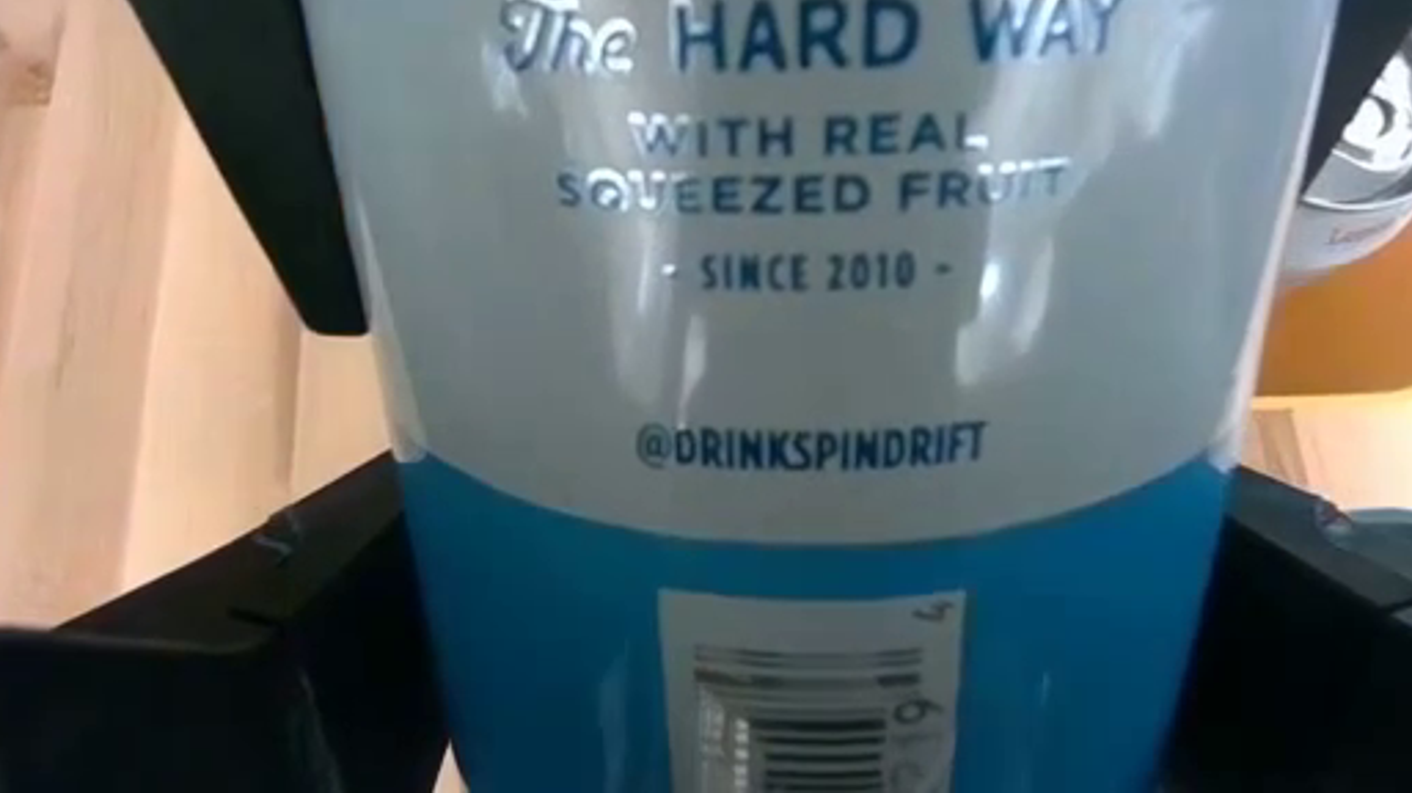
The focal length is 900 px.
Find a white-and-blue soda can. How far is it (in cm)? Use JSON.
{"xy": [818, 81], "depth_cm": 4.5}
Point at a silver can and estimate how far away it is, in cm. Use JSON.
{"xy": [1394, 155], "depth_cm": 17.0}
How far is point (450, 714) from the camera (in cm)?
7.4
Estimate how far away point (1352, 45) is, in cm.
6.1
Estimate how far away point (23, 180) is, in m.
0.289
